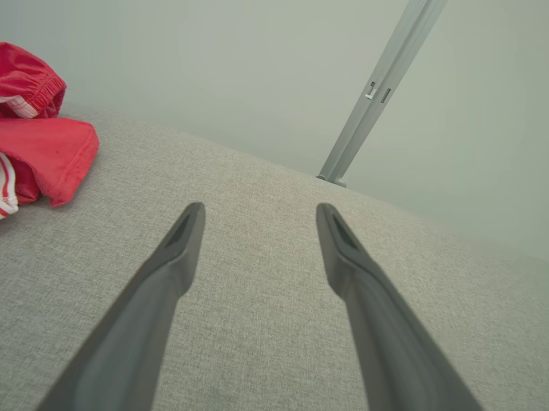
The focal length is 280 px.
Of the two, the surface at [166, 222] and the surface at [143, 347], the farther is the surface at [166, 222].
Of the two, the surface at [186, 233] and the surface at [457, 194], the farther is the surface at [457, 194].
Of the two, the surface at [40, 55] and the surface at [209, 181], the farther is the surface at [40, 55].
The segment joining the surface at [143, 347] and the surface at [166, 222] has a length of 0.205 m.
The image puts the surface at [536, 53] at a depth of 0.606 m.
